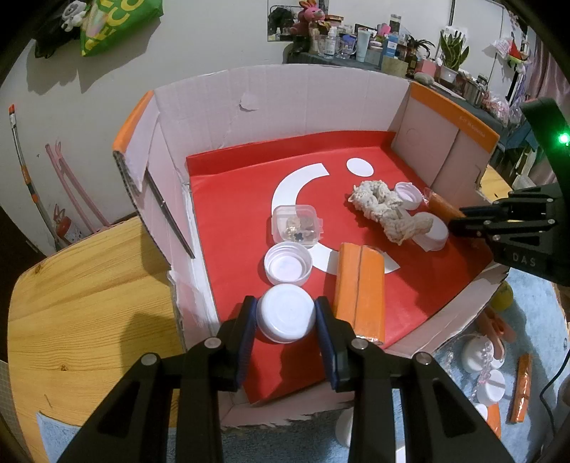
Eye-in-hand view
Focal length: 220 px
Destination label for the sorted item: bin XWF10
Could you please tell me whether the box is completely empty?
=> No, there are several items inside the box.
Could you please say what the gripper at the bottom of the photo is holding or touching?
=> A round white cap or lid
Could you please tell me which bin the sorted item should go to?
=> The sorted item should go to bin XWF10.
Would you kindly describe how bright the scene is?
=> The scene is well lit, and the items in the box are easy to see.
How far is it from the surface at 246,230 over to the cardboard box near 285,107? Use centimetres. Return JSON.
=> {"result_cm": 12.1}
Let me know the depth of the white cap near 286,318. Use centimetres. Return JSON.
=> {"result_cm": 11.2}
